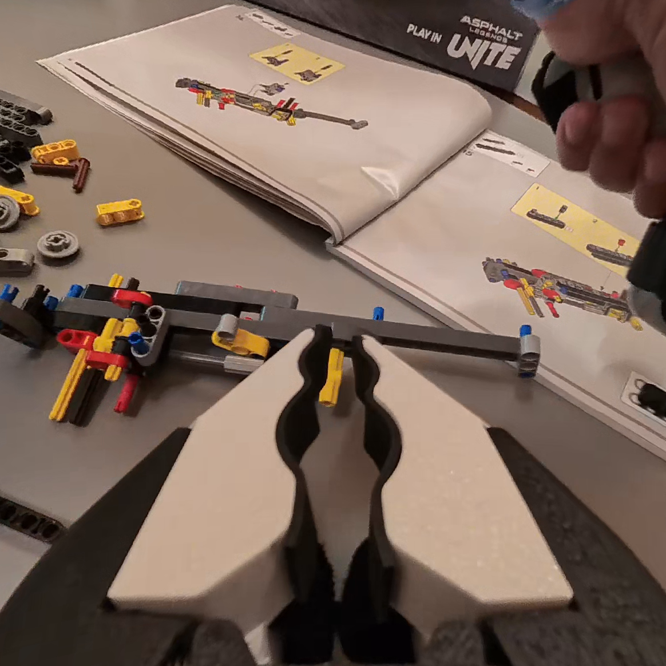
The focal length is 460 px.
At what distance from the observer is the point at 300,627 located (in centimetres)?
14.5

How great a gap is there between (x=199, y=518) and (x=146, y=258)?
0.199 m

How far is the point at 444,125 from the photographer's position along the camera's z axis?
1.106 ft

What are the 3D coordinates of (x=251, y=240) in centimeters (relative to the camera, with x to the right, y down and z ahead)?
(-4.5, -4.8, 26.4)

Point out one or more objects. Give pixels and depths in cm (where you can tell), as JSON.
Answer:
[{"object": "partly built assembly", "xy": [177, 313], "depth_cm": 19.8}, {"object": "yellow pin", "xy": [333, 373]}, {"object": "short black beam", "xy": [4, 512], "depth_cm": 15.3}]

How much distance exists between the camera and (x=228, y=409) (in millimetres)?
100

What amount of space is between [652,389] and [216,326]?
0.703 ft

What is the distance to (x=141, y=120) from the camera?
0.318 metres

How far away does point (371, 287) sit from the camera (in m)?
0.253

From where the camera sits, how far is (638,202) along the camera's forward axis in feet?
0.577

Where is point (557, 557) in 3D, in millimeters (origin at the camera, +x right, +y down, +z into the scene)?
(34, 34, 65)

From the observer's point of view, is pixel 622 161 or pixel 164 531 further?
pixel 622 161

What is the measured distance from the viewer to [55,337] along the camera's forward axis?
20.8 cm

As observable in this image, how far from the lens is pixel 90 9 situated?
410 mm

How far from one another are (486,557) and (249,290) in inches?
6.34
